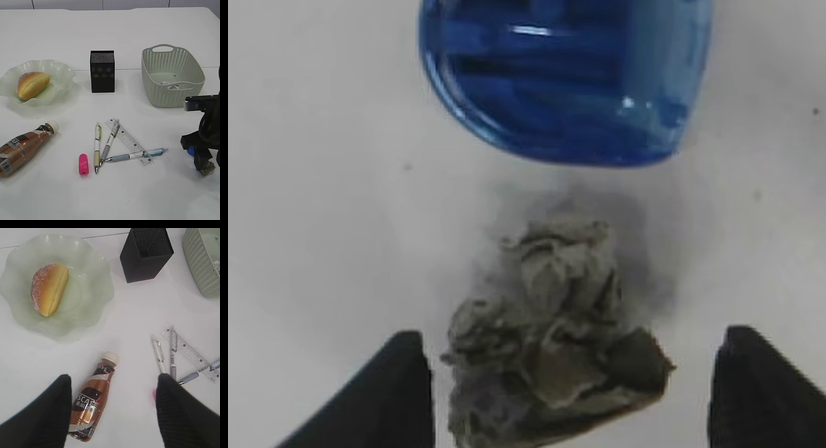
What distance is the blue pencil sharpener seen at (567, 28) from the camera at, in centimetres?
Answer:
About 10.7 centimetres
on the wrist cam picture how far up or down is the blue pencil sharpener seen at (567, 28) from where the fingers aim
In centimetres, please.
Answer:
Up: 5.0 centimetres
